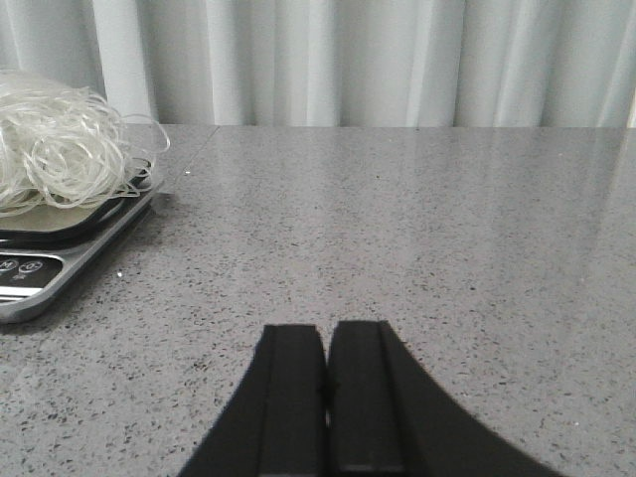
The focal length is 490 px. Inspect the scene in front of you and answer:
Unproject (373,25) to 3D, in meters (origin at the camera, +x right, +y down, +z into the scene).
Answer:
(0.078, -0.270, 0.659)

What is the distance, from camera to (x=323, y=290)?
30.2 cm

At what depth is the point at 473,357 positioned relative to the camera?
0.25 meters

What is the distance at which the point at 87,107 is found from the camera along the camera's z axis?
1.118 feet

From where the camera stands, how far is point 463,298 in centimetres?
29.6

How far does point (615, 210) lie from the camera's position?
0.42 metres

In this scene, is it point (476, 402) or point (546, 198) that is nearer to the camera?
point (476, 402)

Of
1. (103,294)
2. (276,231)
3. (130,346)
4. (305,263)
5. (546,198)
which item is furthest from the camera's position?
(546,198)

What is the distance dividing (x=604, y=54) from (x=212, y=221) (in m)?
0.57

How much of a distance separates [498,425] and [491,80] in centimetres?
57.9

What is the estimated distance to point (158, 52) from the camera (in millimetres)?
662

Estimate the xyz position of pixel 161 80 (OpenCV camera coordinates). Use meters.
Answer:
(-0.211, -0.201, 0.678)

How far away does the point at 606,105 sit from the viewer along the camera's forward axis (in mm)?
675

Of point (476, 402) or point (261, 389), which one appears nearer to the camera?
point (261, 389)

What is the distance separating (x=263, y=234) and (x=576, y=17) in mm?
536

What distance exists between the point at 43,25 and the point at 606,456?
738 millimetres

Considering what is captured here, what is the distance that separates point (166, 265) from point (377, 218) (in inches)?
6.73

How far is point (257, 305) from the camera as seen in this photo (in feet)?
0.94

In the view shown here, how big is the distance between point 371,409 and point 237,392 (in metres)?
0.02

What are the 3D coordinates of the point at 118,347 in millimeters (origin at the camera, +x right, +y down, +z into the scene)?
(-100, 62, 253)

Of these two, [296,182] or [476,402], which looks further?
[296,182]

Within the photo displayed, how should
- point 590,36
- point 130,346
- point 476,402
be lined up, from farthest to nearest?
point 590,36, point 130,346, point 476,402

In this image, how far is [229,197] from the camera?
1.454 ft
